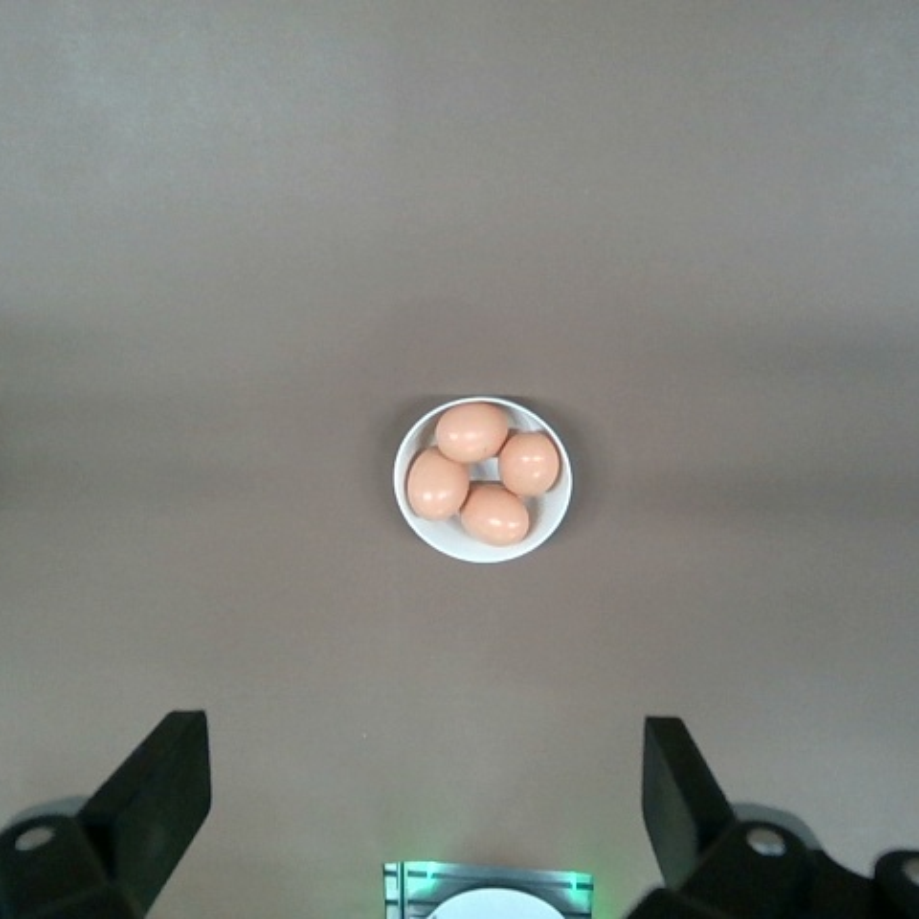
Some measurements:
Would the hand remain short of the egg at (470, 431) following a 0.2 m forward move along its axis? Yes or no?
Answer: Yes
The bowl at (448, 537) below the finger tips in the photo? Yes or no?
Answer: No
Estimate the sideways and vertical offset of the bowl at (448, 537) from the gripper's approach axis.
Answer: 0.9 cm to the left; 3.4 cm down
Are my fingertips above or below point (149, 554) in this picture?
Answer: Below
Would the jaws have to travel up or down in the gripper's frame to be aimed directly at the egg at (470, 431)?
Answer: Up
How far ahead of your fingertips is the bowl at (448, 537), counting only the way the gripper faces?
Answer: Roughly 35.4 cm
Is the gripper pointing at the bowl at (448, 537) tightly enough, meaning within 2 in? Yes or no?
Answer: Yes
